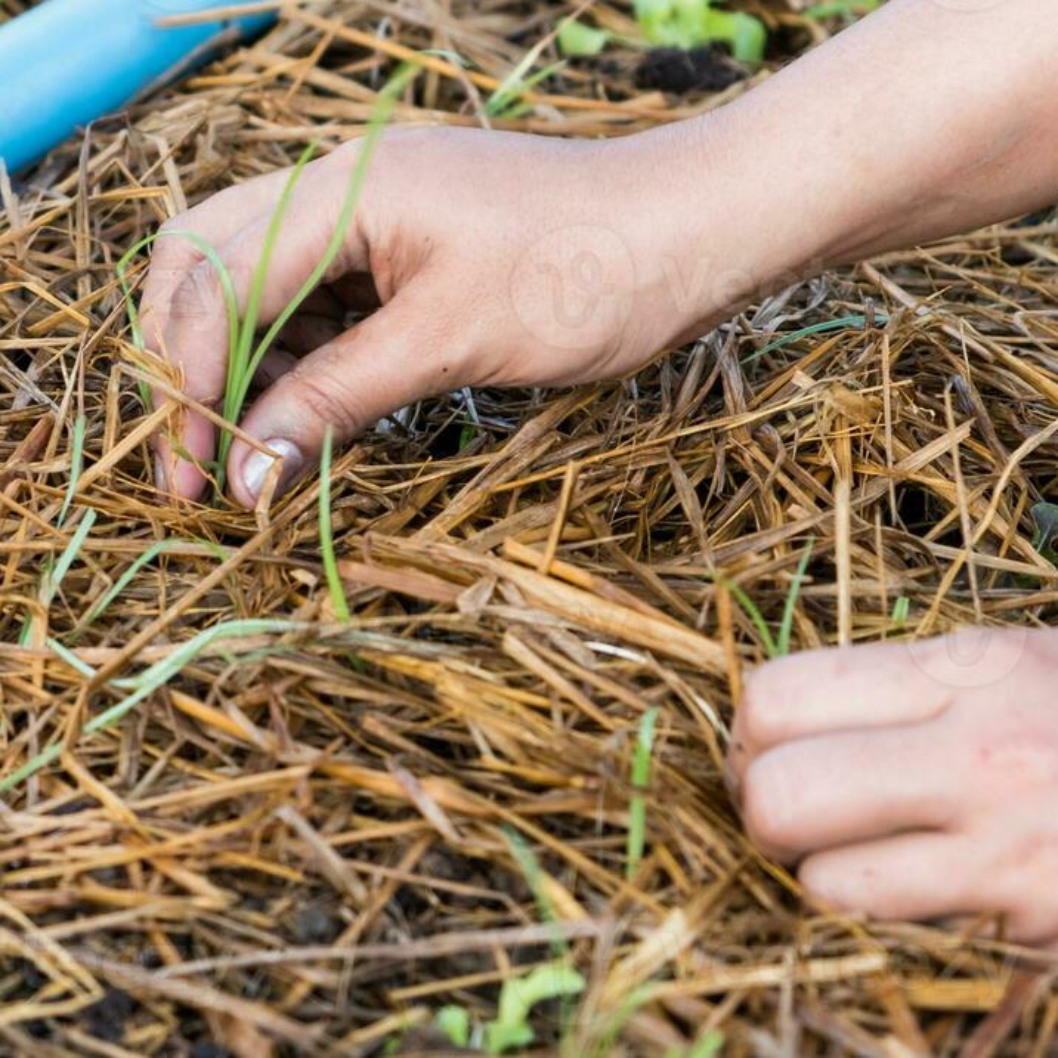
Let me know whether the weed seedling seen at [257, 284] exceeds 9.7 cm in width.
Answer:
no
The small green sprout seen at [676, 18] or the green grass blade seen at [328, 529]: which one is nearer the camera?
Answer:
the green grass blade
